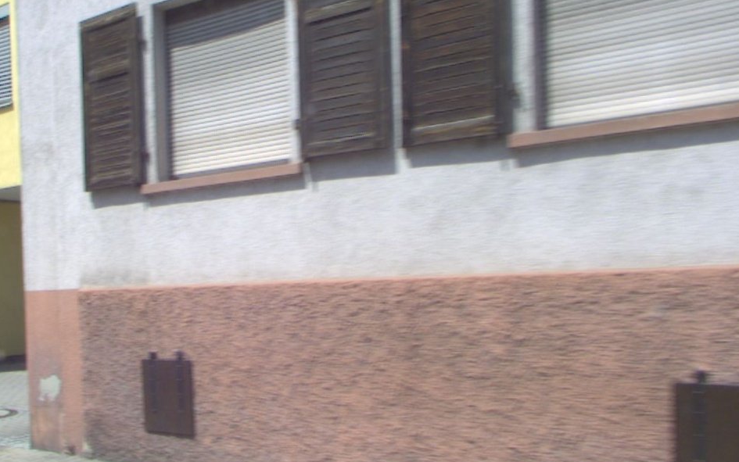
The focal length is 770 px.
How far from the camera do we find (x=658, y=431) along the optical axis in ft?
13.9

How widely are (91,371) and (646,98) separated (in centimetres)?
451

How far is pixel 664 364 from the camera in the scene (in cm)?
424

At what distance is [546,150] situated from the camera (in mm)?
4644

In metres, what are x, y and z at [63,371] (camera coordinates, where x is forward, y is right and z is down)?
(6.41, -2.70, 1.19)

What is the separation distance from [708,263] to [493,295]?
1085 millimetres

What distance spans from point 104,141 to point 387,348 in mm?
2959

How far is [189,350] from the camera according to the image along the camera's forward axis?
18.6ft

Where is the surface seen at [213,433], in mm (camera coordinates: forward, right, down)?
(5544, -1156, 1453)

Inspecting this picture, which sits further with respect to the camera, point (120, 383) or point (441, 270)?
point (120, 383)

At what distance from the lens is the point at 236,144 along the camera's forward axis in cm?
583

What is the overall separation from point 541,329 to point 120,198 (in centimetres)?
351

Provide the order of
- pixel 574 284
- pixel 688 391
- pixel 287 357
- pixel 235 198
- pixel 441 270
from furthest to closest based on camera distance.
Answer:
pixel 235 198, pixel 287 357, pixel 441 270, pixel 574 284, pixel 688 391

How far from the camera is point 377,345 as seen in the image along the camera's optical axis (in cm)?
499

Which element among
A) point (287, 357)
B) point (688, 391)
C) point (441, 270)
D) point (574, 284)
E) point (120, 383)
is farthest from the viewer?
point (120, 383)

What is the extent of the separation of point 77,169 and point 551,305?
412 centimetres

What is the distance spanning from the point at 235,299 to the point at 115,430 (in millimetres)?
1666

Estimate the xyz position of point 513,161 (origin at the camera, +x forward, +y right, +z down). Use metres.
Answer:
(4.74, 0.81, -0.38)

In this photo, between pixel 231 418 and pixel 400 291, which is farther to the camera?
pixel 231 418

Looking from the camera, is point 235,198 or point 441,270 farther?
point 235,198

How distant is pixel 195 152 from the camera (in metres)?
6.00

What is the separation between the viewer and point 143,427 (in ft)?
19.3

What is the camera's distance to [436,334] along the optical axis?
482 cm
